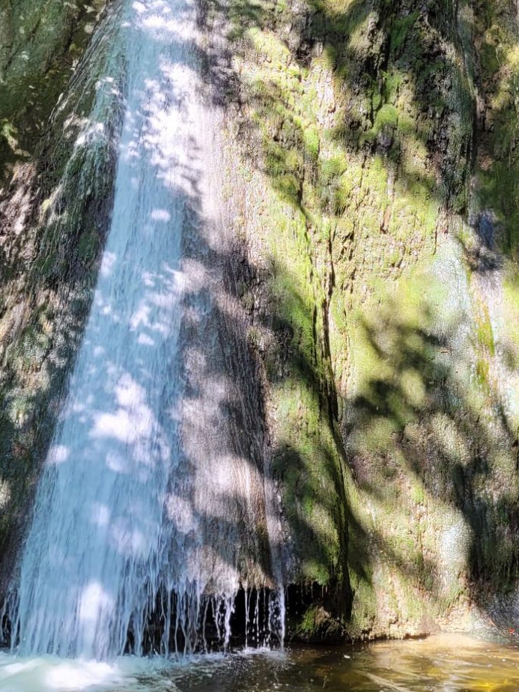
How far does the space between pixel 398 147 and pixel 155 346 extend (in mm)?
2803

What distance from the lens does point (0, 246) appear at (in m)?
8.10

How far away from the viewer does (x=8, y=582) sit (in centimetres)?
624

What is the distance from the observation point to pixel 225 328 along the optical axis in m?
7.02

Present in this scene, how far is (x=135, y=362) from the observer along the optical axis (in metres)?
6.85

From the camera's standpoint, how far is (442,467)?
7184 mm

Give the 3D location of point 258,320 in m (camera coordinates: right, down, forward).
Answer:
(-0.02, -0.21, 7.13)

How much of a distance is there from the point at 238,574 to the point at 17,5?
22.8ft

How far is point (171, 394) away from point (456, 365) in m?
2.31

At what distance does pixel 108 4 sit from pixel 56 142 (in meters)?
2.08

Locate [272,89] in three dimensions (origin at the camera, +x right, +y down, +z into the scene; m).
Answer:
(0.12, -2.35, 8.08)

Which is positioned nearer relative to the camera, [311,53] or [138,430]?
[138,430]

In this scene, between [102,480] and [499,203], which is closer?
[102,480]

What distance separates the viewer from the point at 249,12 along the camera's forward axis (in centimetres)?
851

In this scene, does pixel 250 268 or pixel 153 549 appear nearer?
pixel 153 549

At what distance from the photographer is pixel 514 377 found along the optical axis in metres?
7.44

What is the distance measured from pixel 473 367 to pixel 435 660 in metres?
2.24

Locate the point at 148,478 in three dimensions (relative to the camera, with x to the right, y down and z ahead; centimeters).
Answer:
(-80, 93, 644)

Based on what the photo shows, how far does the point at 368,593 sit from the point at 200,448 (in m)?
1.61

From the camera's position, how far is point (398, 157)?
25.6ft

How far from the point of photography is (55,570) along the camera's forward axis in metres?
6.21
